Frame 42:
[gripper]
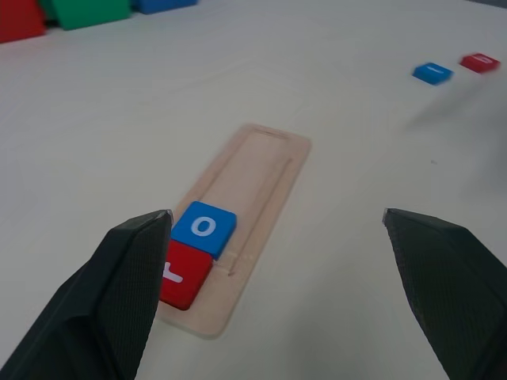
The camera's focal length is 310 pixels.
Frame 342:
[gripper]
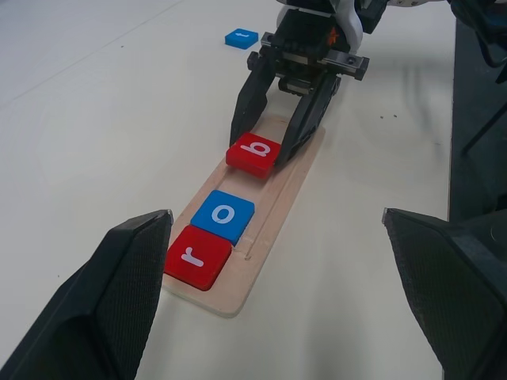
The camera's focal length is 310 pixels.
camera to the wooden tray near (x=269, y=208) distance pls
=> approximately 199 millimeters
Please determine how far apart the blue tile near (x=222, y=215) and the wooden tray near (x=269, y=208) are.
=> approximately 31 millimeters
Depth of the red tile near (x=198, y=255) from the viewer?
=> approximately 172 millimeters
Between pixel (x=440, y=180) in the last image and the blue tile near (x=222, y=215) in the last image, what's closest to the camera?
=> the blue tile near (x=222, y=215) in the last image
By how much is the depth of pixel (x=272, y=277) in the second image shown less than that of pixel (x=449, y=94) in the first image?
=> 142 millimeters
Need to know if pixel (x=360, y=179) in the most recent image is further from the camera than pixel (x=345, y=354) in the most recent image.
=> yes
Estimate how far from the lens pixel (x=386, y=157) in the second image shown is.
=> approximately 237 millimeters
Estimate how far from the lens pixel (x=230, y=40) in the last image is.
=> approximately 361 millimeters
